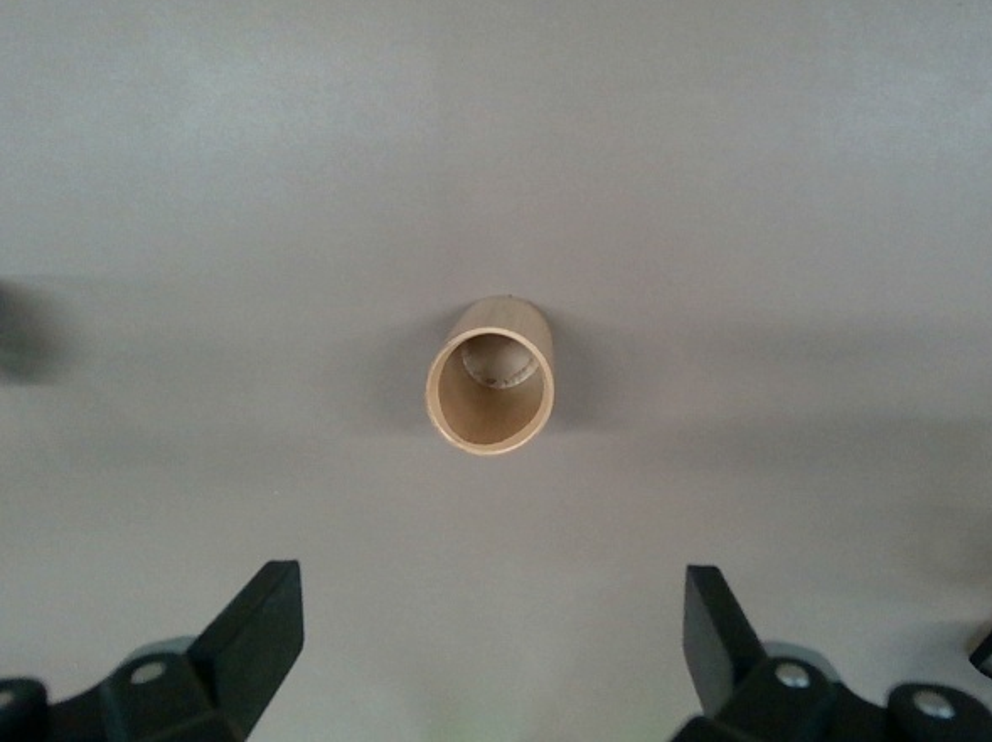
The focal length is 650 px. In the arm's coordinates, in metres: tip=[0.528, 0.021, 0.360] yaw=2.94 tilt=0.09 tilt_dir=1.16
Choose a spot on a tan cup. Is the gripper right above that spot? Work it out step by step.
Tan cup: pixel (492, 372)
Spot straight below the gripper: (533, 324)
Error right in the image ≈ -0.032 m
Error up in the image ≈ -0.037 m
Image right, in the arm's axes = (cos(yaw), sin(yaw)) = (cos(2.94), sin(2.94)) = (-0.980, 0.200)
Image up, in the arm's axes = (-sin(yaw), cos(yaw)) = (-0.200, -0.980)
Move = error right * image right + error up * image up = -0.032 * (-0.980, 0.200) + (-0.037) * (-0.200, -0.980) = (0.039, 0.030) m
New position = tip + move = (0.528, 0.021) + (0.039, 0.030) = (0.567, 0.051) m
Length of the move = sqrt(0.039^2 + 0.030^2) = 0.049 m
Lined up (within 0.02 m)? 0.049 >= 0.02, so no
